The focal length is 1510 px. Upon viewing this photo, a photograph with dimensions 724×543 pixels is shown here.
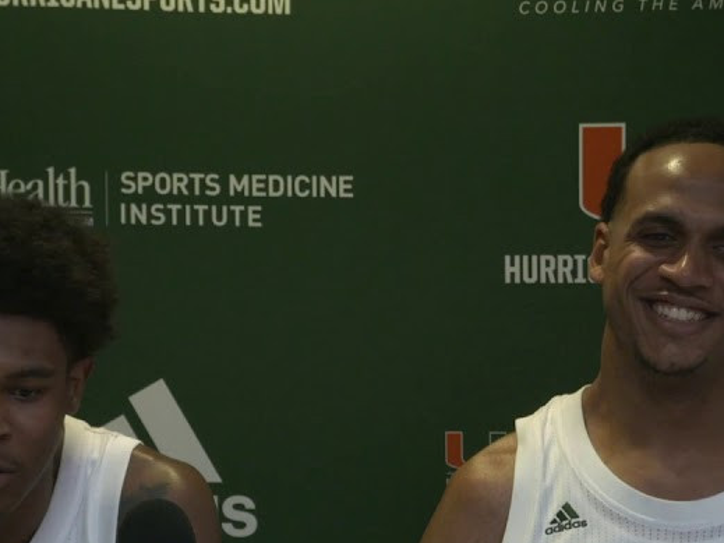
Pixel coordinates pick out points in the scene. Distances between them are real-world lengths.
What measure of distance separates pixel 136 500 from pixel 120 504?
0.02 metres

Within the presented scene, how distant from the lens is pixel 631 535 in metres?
2.31

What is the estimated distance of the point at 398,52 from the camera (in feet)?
10.6

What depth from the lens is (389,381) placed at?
320cm

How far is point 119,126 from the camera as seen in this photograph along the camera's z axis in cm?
319

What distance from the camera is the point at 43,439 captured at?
85.4 inches

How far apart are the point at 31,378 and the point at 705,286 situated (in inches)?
41.3

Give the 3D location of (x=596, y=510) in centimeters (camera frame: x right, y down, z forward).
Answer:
(36, 37, 235)

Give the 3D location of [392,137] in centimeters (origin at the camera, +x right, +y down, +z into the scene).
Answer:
(6, -28, 322)

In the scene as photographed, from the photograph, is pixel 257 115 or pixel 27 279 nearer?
pixel 27 279

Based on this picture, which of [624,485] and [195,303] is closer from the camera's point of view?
[624,485]

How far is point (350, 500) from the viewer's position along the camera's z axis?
10.5 feet

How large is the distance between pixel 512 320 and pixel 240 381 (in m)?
0.59

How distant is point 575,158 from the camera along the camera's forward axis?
3230 millimetres

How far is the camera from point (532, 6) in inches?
128

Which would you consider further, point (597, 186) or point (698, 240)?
point (597, 186)

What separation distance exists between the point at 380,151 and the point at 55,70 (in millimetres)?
703

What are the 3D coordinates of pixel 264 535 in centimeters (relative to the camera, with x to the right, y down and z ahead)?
(-21, 56, 318)

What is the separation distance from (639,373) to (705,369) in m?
0.10

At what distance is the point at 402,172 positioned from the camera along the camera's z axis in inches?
127

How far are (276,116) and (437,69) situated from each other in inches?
14.0
